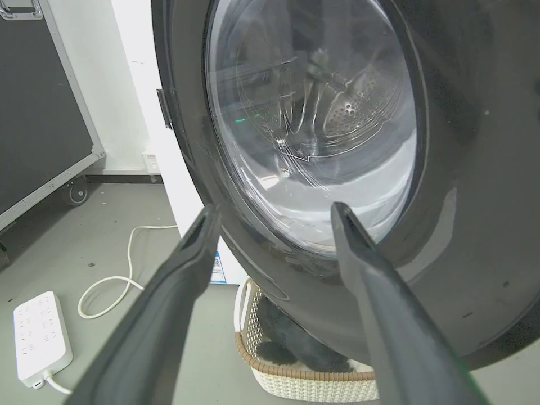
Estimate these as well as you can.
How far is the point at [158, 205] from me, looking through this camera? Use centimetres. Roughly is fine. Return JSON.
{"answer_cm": 109}
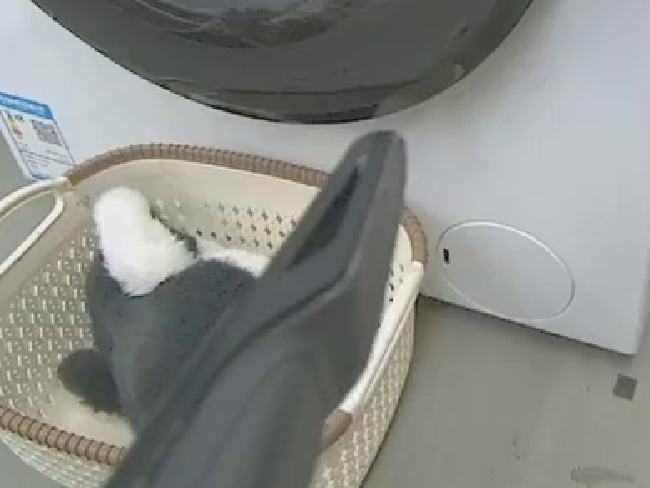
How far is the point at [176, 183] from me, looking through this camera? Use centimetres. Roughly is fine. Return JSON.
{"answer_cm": 70}
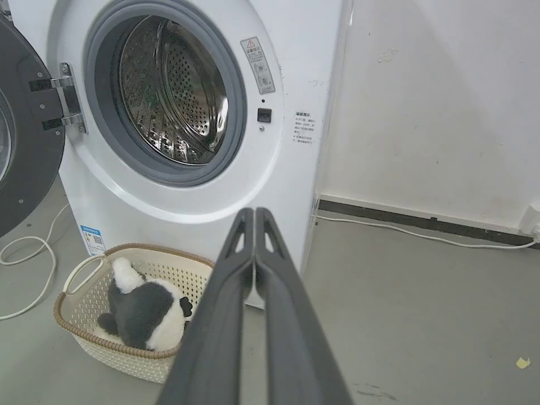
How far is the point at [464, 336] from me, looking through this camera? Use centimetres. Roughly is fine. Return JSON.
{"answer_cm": 66}
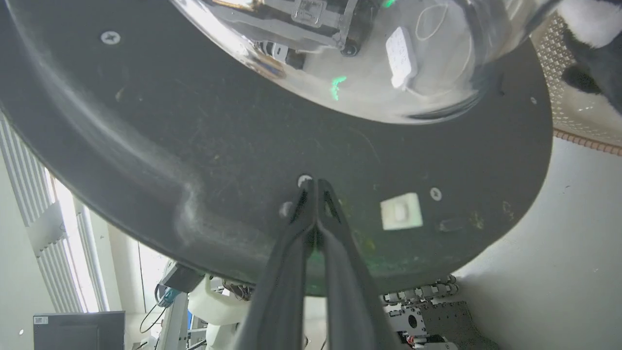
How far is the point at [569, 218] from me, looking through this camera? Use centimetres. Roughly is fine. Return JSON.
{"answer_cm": 39}
